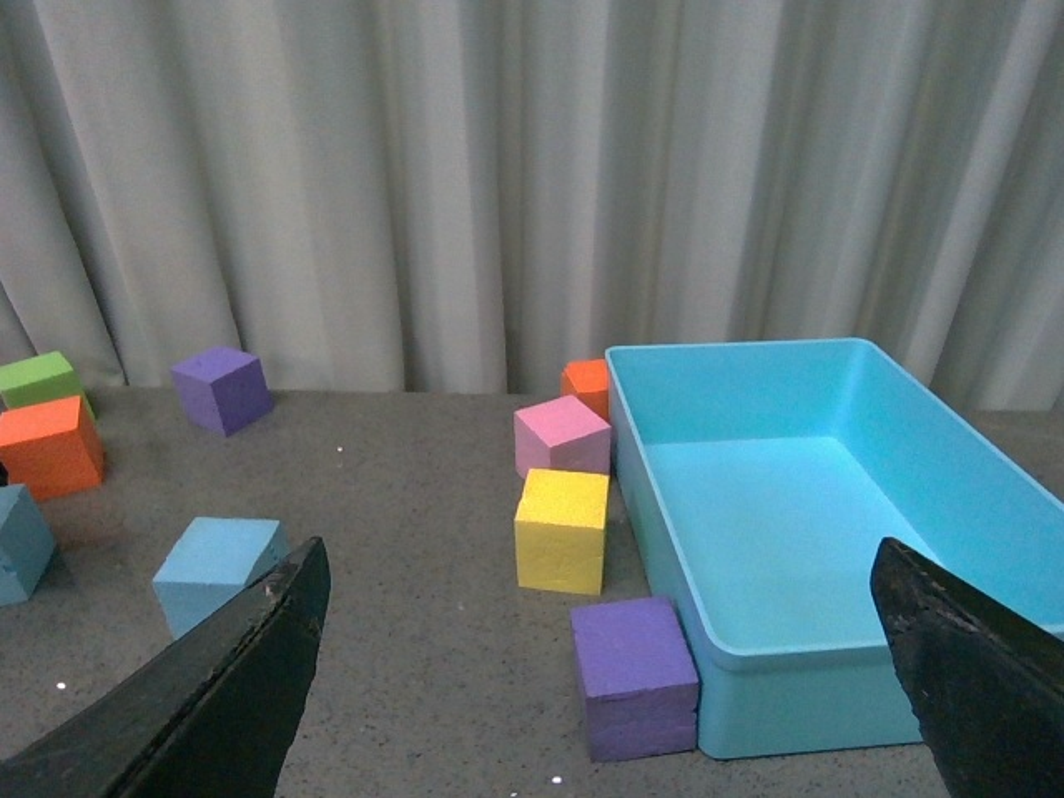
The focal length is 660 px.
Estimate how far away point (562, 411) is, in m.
0.564
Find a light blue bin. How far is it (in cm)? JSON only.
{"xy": [770, 458], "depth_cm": 60.4}
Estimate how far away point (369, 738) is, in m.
0.374
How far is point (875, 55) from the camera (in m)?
0.562
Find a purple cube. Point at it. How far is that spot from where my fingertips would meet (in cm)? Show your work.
Where the fingertips would meet: pixel (584, 555), depth ≈ 10.0 cm
Purple cube: pixel (220, 383), depth ≈ 62.9 cm
Ahead = object depth - fingertip depth = 62.9 - 10.0 = 52.9 cm
Right of the fingertips ≈ -30.6 cm
Down from the fingertips ≈ -4.5 cm
Straight-line distance = sqrt(ahead^2 + right^2 + down^2) = sqrt(52.9^2 + (-30.6)^2 + (-4.5)^2) = 61.3 cm
